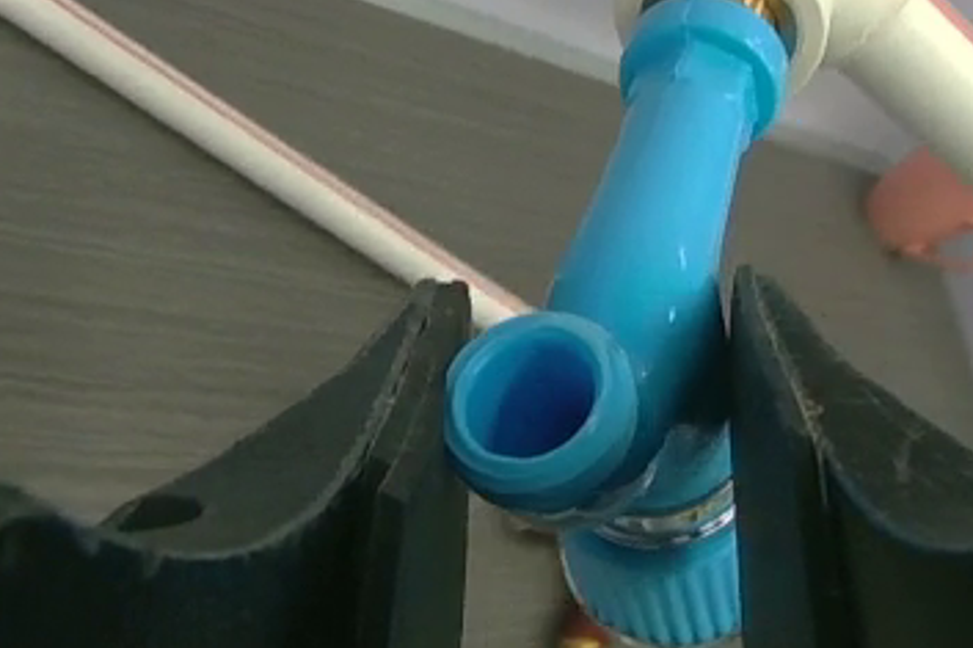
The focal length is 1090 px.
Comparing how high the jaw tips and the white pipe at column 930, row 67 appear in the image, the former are lower.
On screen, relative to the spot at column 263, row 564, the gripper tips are higher.
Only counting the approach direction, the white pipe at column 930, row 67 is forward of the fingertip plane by 0.071 m.
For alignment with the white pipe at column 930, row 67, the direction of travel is right.
